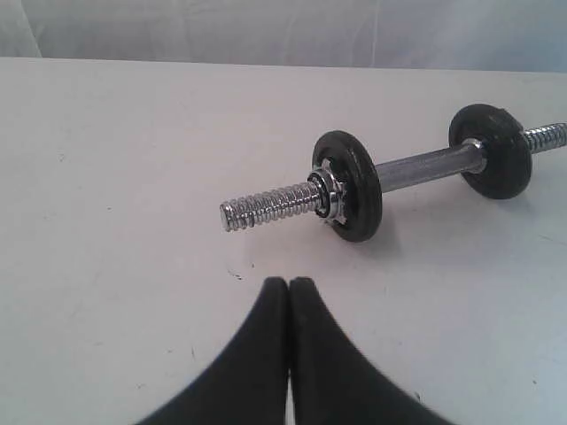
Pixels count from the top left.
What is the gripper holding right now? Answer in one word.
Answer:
Nothing
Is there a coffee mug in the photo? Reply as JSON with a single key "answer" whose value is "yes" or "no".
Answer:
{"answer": "no"}
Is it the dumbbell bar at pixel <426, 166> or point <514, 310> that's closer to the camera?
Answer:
point <514, 310>
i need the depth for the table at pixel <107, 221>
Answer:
0.375 meters
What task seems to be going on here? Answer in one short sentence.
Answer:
The gripper seems to be approaching a dumbbell, perhaps to work on its parts.
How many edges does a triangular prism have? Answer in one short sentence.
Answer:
A triangular prism has nine edges.
